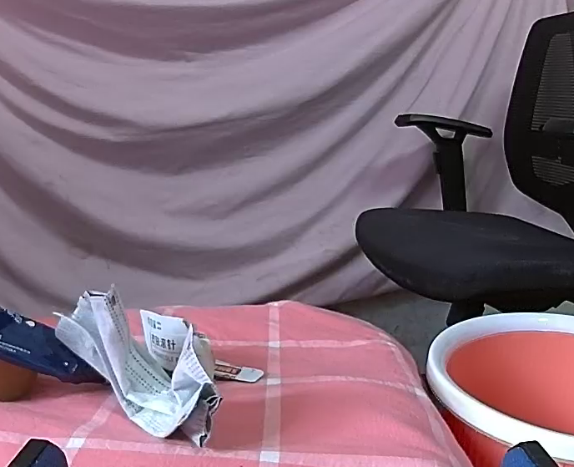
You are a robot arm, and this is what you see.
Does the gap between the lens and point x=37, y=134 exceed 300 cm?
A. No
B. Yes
A.
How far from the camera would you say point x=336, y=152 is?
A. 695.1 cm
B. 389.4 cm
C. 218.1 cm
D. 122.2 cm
D.
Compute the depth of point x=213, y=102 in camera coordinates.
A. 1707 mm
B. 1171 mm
B.
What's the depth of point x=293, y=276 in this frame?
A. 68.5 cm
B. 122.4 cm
B.
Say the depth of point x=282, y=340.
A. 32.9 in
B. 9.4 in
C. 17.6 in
C.
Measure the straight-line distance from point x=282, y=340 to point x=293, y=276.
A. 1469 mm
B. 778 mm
B.
